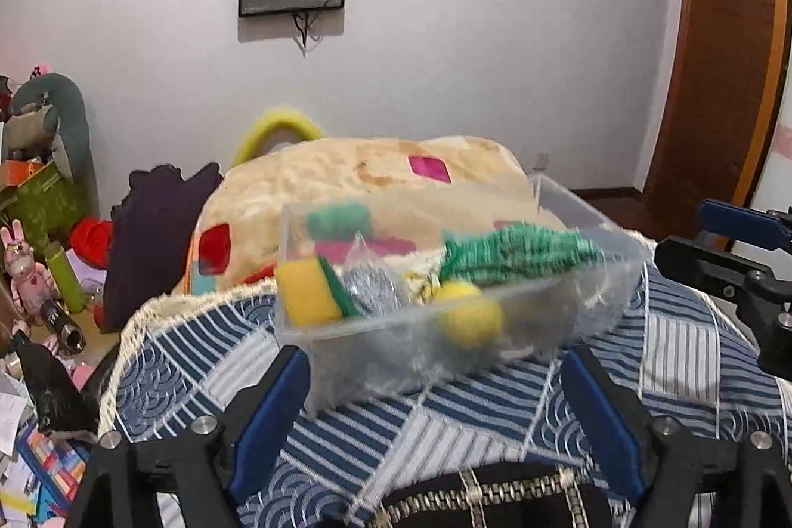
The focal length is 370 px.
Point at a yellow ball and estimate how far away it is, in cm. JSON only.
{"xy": [473, 323], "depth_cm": 20.9}
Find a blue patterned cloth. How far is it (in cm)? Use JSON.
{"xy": [692, 369], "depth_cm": 23.1}
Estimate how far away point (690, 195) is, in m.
1.796
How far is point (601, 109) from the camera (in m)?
1.821
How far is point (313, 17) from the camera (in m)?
1.124
